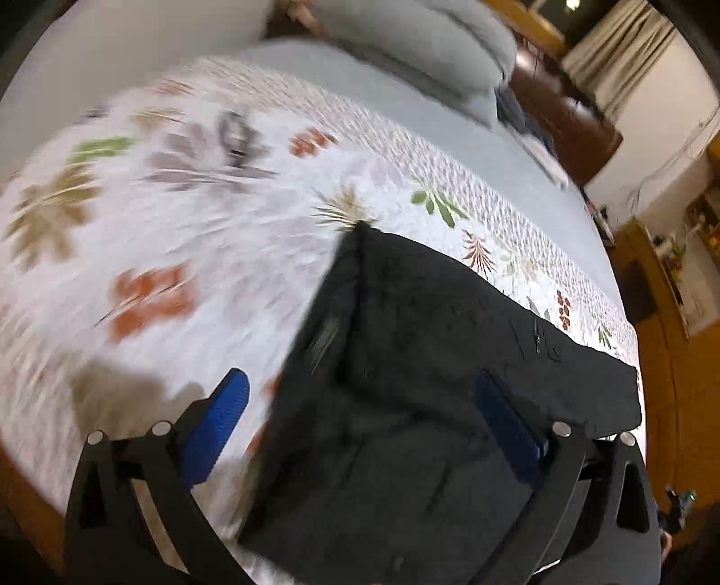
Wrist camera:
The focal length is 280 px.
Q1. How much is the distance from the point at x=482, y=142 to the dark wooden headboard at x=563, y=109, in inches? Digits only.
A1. 47.4

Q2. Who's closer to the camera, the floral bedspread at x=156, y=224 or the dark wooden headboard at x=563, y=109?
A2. floral bedspread

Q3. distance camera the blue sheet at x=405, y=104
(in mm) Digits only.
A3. 626

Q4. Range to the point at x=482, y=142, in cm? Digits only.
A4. 74.7

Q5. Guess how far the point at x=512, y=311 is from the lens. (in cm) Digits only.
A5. 36.5

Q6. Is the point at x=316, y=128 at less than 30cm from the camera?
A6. No

